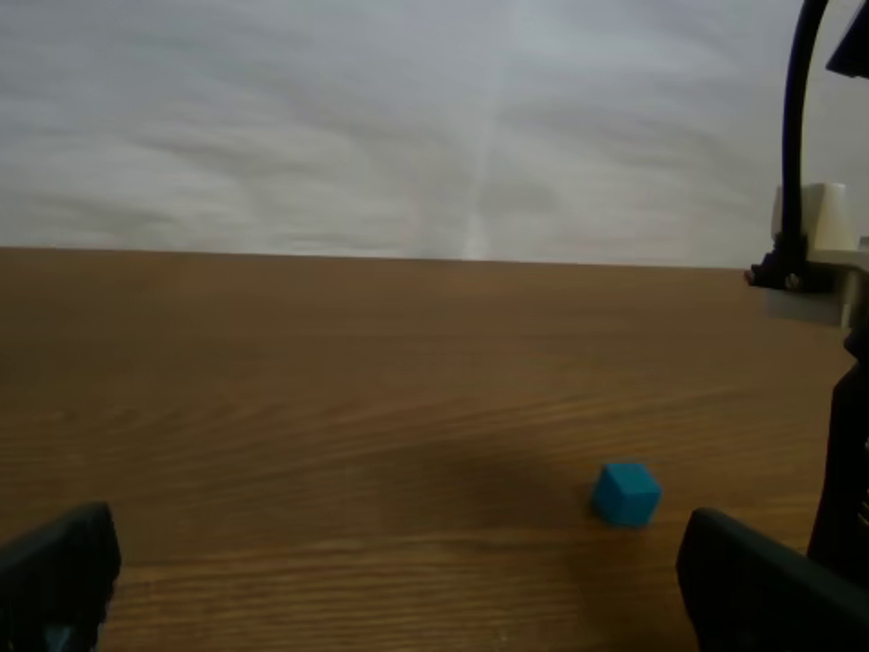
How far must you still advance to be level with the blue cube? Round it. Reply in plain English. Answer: Approx. 20 centimeters.
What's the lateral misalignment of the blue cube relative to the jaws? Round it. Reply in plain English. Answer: Probably 12 centimeters right.
